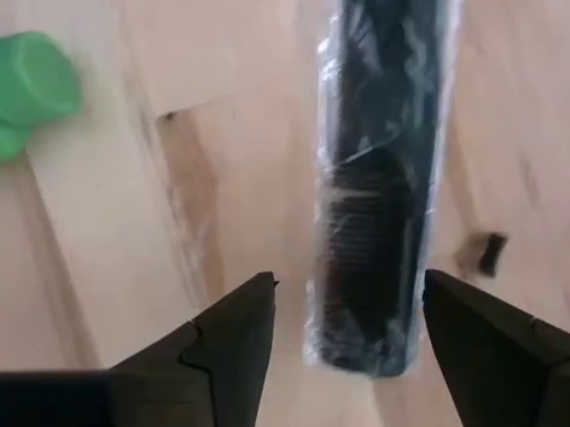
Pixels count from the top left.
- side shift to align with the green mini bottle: left 8.9 centimetres
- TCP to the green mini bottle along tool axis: 0.6 centimetres
